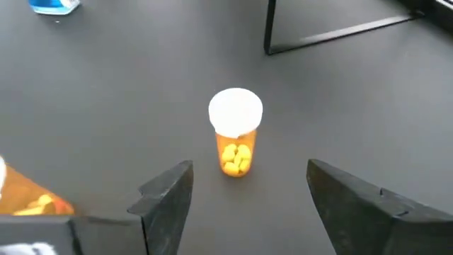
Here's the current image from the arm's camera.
What does the white cap near column 235, row 103 measure across? [inches] Roughly is fine. Digits only.

1

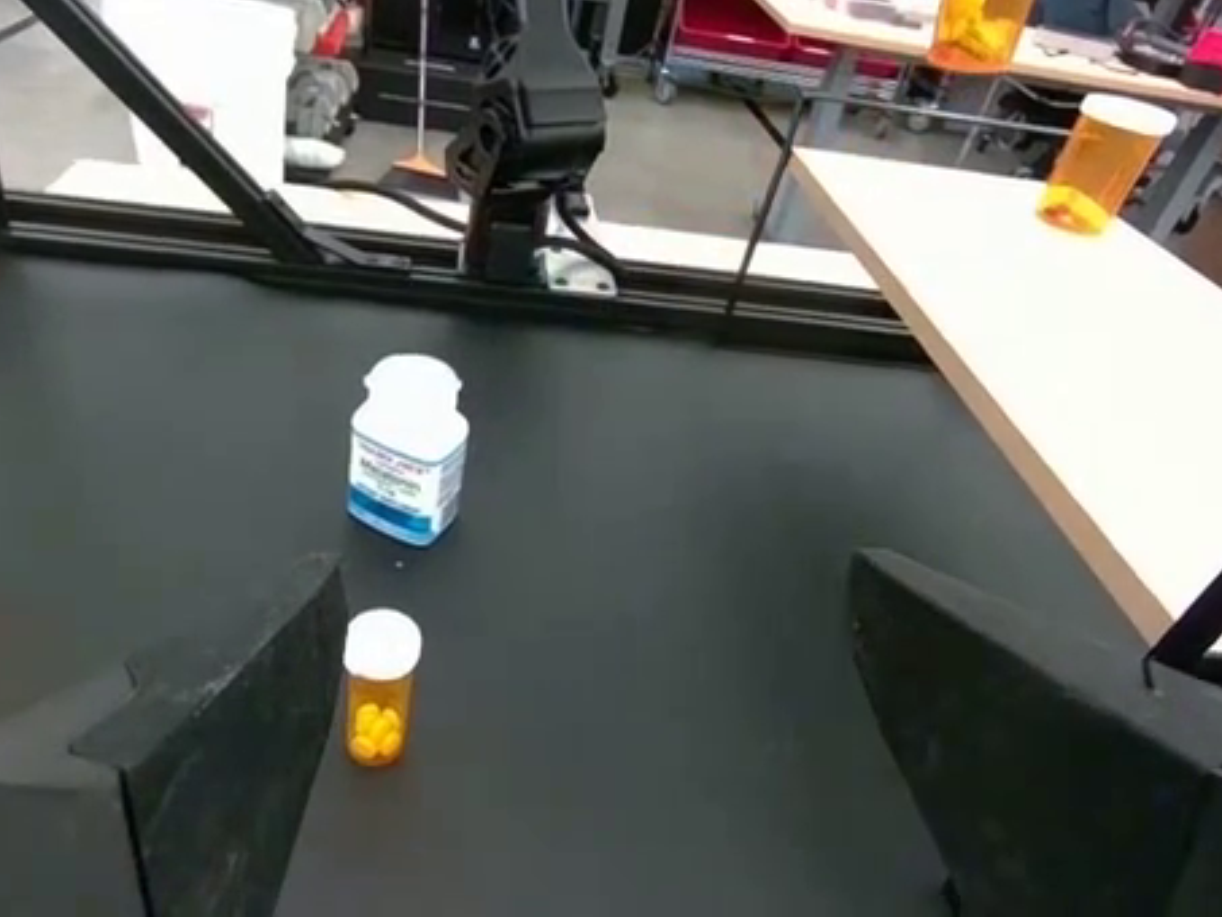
What does the white bottle near column 408, row 422 measure across? [inches] Roughly is fine. Digits only.

2

